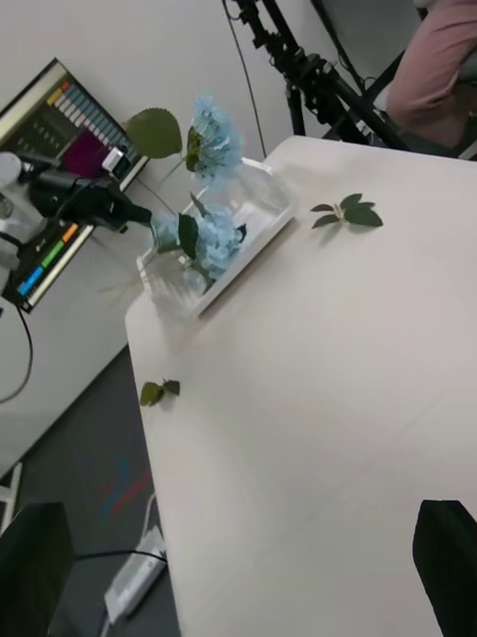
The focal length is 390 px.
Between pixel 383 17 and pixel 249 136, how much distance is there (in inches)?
45.43

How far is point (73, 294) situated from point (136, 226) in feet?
2.070

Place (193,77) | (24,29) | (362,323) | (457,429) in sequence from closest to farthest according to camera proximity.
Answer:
(457,429) < (362,323) < (24,29) < (193,77)

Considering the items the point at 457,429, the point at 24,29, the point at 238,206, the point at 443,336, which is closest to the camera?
the point at 457,429

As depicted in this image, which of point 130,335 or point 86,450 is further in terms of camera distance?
point 86,450

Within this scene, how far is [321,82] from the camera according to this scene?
1.124m

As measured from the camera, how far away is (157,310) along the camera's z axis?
3.481 feet

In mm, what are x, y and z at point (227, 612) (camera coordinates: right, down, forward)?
(-7, 341, 451)

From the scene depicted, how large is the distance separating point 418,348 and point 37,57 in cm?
239.1

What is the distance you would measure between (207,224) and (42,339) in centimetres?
228.2

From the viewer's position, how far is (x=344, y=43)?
2505 millimetres

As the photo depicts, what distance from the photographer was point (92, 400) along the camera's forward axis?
2.909m

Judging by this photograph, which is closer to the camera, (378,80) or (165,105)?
(165,105)

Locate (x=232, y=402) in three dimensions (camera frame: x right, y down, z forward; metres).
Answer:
(-0.002, 0.137, 0.649)

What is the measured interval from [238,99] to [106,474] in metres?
2.416

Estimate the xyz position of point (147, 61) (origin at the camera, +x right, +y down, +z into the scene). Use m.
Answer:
(-0.481, -1.450, 2.169)

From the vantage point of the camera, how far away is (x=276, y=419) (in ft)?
1.847

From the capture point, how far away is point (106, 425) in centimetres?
257.1

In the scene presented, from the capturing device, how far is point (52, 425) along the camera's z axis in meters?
3.095

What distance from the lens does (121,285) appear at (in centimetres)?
273.0

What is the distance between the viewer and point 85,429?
2727mm

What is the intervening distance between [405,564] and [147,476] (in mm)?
1839

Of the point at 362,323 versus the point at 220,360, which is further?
the point at 220,360
